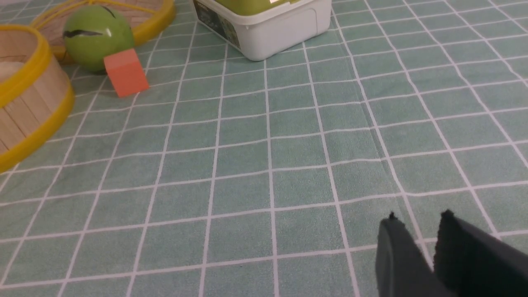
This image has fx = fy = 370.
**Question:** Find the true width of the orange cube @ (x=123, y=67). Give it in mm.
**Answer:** 36 mm.

